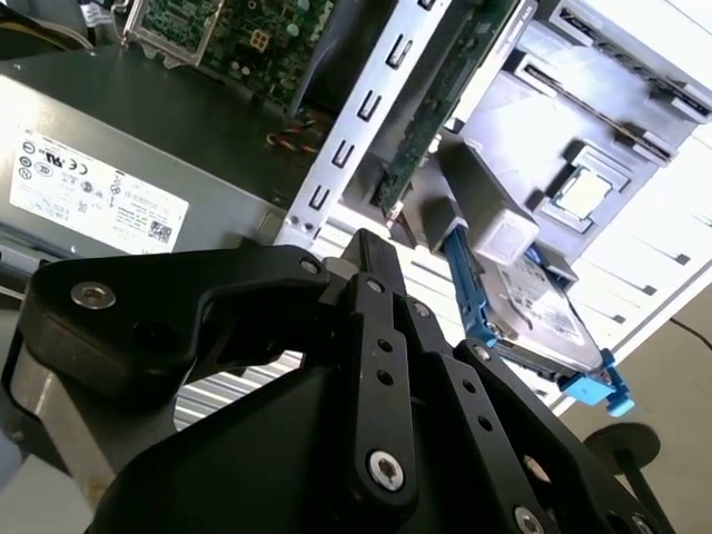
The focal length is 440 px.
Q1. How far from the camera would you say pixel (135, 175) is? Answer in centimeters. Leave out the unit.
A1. 20.4

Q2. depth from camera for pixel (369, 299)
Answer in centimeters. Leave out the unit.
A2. 11.1

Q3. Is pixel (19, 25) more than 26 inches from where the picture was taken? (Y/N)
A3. N

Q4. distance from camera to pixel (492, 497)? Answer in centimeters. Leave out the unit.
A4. 6.6

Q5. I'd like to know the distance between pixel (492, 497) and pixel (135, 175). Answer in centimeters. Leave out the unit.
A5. 20.0

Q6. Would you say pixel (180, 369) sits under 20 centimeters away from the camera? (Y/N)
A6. Y

